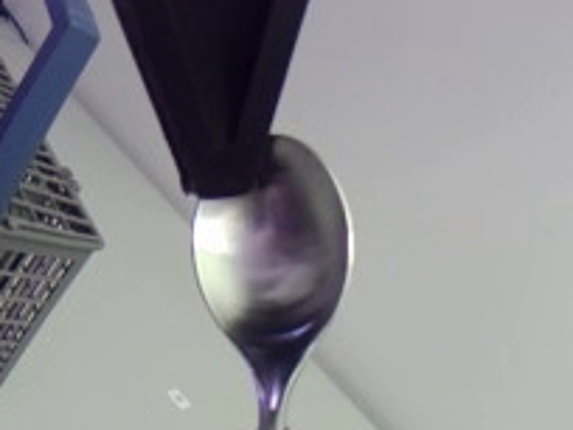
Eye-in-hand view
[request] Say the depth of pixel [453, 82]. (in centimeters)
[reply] 67.4cm.
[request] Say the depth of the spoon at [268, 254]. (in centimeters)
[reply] 11.5cm.
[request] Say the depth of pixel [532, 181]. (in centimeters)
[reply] 63.2cm.
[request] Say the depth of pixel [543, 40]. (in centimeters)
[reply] 63.7cm.
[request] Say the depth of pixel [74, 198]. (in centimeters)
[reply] 31.7cm.
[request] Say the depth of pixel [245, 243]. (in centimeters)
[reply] 11.5cm.
